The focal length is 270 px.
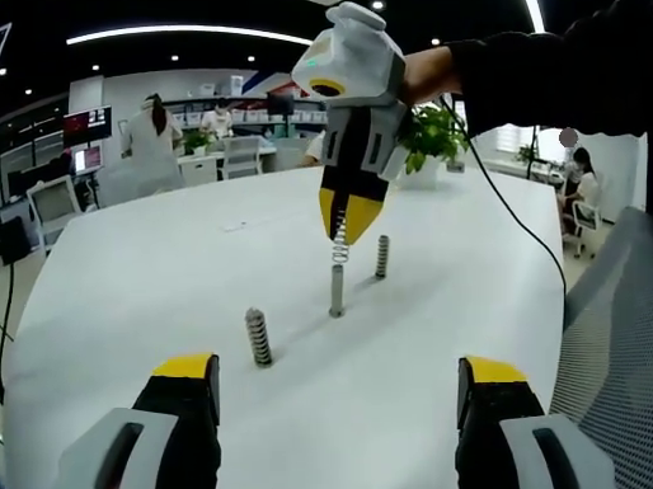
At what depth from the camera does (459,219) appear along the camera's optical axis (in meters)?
0.60

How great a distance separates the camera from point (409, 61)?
0.640 feet

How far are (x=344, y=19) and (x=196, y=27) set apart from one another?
3928mm

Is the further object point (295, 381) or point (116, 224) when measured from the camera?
point (116, 224)

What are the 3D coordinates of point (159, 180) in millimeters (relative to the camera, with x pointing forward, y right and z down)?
(1129, -841, -306)

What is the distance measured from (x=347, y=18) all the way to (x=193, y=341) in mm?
309

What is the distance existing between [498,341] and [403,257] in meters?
0.21

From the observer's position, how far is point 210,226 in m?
0.55

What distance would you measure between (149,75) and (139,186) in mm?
5002

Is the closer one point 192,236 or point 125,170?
point 192,236

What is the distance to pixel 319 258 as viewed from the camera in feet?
1.35

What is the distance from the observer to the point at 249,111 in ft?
17.08

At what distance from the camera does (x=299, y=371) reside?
212 millimetres

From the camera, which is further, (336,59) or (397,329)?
(397,329)

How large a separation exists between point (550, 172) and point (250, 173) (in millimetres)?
3650

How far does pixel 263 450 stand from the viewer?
0.14m

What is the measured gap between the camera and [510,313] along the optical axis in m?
0.26

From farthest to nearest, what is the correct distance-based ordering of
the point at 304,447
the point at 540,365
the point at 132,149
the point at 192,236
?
the point at 132,149 > the point at 192,236 > the point at 540,365 > the point at 304,447

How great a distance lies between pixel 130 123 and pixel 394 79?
2.55m

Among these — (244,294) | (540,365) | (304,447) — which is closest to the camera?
(304,447)

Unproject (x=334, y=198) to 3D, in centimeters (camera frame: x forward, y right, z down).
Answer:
(24.3, 0.7, -4.2)

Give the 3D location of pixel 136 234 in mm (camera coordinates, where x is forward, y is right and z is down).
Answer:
(514, -445, -19)

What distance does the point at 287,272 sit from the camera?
1.220 feet
